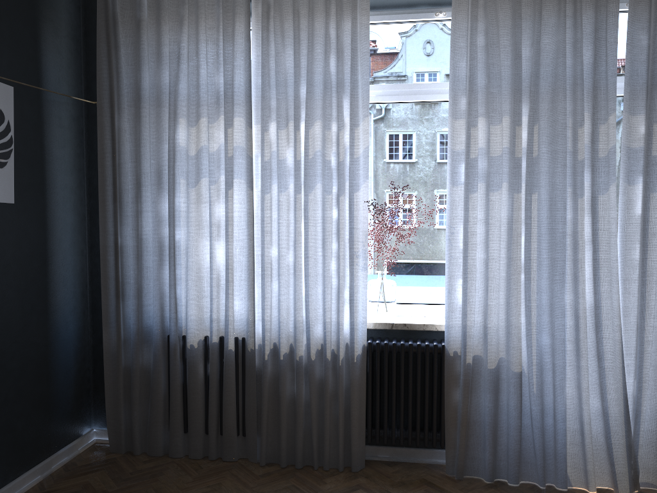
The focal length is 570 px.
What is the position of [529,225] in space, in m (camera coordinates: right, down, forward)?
(1.06, -0.16, 3.00)

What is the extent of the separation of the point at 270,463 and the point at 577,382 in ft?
5.85

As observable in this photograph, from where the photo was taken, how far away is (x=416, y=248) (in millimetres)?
3528

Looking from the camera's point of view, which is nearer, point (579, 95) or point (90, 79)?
point (579, 95)

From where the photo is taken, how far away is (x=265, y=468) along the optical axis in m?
3.29

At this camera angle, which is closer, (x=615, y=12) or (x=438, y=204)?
(x=615, y=12)

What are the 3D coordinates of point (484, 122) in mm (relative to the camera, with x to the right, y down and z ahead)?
(838, -711, 3050)

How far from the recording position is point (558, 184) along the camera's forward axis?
2.96 m

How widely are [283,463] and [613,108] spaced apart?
265 centimetres

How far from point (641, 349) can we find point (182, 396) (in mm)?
2579

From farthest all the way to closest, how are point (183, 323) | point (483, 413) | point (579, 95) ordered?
point (183, 323) → point (483, 413) → point (579, 95)

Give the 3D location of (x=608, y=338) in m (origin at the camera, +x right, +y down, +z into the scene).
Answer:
(1.45, 0.43, 2.95)

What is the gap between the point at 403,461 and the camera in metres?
3.38

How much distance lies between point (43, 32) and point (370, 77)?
1.88m

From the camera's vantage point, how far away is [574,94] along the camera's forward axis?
294 cm

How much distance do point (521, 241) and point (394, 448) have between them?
1.43 m

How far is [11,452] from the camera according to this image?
296cm

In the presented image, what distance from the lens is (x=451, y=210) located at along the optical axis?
10.2 ft

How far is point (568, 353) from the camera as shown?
303 cm

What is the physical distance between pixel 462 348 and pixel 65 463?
2.40m

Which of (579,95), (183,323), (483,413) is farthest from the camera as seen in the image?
(183,323)

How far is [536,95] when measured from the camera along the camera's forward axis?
9.71ft

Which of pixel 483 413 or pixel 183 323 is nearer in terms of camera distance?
pixel 483 413
